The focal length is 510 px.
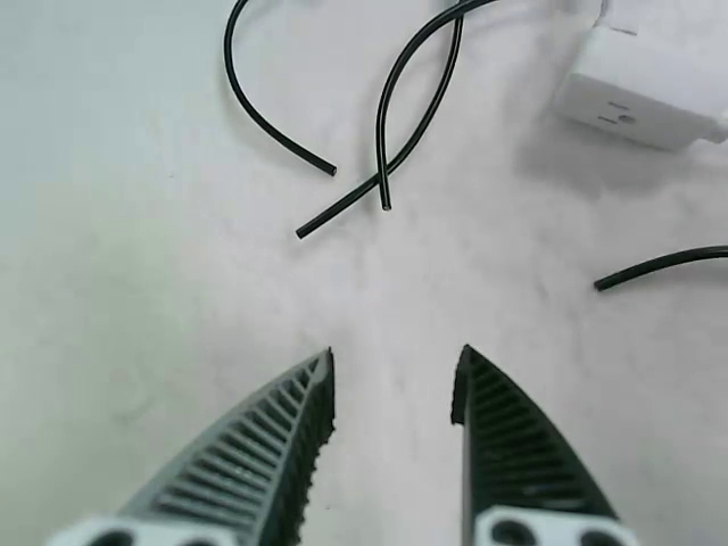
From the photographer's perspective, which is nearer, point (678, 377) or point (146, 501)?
point (146, 501)

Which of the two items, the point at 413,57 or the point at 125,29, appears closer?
the point at 413,57

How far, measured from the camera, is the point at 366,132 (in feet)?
0.692

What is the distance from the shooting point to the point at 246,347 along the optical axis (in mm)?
199

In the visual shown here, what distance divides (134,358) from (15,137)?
0.133 meters

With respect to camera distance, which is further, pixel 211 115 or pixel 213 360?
pixel 211 115

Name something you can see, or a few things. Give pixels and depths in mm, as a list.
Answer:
- white outlet block (637,85): 162 mm

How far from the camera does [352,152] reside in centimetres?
21.0

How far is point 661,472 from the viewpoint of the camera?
161 mm

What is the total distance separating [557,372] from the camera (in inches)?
6.87

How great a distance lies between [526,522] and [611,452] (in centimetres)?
11.0

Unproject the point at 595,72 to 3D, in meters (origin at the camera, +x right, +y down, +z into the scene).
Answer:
(0.074, -0.064, 0.164)

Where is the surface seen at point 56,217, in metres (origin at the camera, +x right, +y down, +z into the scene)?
(-0.139, -0.025, 0.232)

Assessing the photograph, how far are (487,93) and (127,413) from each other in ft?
0.623

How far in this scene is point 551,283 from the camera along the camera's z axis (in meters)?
0.182

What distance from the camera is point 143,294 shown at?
0.214m

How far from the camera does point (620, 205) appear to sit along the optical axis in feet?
0.602
